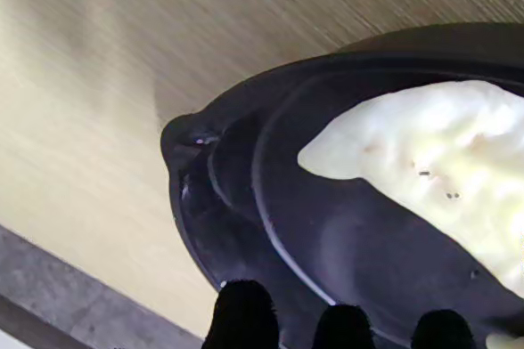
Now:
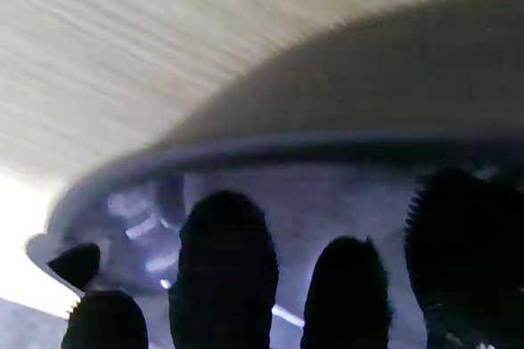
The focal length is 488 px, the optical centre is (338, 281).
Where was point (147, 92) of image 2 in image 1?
[272, 44]
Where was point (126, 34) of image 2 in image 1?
[279, 1]
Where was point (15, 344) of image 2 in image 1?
[0, 267]
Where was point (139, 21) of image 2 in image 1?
out of view
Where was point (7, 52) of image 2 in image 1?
out of view
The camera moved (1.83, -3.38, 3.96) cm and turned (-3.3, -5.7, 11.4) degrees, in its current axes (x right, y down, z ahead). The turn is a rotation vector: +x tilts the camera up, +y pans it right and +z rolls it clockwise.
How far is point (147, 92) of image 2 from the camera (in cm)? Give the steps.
Match in image 1: (272, 44)
Lens distortion: small
Without the rotation = (272, 44) rotated by (3.3, 5.7, -11.4) degrees = (271, 25)
Parallax in x = 271 - 147 = 124 px
Pixels from centre = 271 - 338 = -67 px
Depth = (focal length · move right - pixels from centre · move ahead) / parallax = (488 · 1.83 - (-67) · 3.96) / 124 = (893.04 - (-265.32)) / 124 = 1158.36 / 124 = 9.3 cm
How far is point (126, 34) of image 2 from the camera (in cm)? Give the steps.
Match in image 1: (279, 1)
Lens distortion: small
Without the rotation = (279, 1) rotated by (3.3, 5.7, -11.4) degrees = (268, -21)
Parallax in x = 268 - 126 = 142 px
Pixels from centre = 268 - 338 = -70 px
Depth = (focal length · move right - pixels from centre · move ahead) / parallax = (488 · 1.83 - (-70) · 3.96) / 142 = (893.04 - (-277.2)) / 142 = 1170.24 / 142 = 8.2 cm
